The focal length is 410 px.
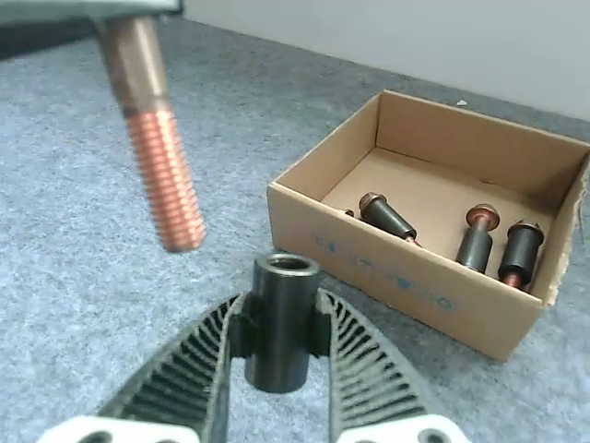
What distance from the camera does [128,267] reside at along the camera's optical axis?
269 mm

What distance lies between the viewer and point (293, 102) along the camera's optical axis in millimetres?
430

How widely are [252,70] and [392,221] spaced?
0.310 metres

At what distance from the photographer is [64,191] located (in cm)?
32.8

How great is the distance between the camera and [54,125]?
40.6cm

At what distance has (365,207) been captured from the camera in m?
0.281

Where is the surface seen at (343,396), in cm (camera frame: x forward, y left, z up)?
(8.4, -0.8, -3.5)

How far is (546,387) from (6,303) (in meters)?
0.303

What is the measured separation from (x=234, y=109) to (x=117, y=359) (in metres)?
0.276

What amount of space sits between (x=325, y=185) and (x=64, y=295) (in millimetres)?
184

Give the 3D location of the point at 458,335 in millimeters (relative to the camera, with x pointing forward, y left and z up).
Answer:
(220, -81, -60)

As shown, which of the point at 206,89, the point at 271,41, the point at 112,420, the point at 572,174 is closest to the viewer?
the point at 112,420

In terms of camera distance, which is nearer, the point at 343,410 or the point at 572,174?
the point at 343,410

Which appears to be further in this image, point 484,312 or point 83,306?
point 83,306

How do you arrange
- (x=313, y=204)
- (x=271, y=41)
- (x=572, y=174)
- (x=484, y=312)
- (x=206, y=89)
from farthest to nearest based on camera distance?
(x=271, y=41)
(x=206, y=89)
(x=572, y=174)
(x=313, y=204)
(x=484, y=312)

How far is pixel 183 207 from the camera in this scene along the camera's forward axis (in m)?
0.082

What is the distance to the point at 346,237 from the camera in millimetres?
226

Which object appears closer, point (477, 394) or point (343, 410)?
point (343, 410)

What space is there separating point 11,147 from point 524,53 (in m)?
0.482

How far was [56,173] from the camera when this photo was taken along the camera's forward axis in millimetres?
346

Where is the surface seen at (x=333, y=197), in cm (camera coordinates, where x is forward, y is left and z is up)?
(31.3, -2.1, 1.8)

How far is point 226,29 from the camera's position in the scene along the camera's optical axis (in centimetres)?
59.7

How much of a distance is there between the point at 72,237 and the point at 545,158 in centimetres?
33.2
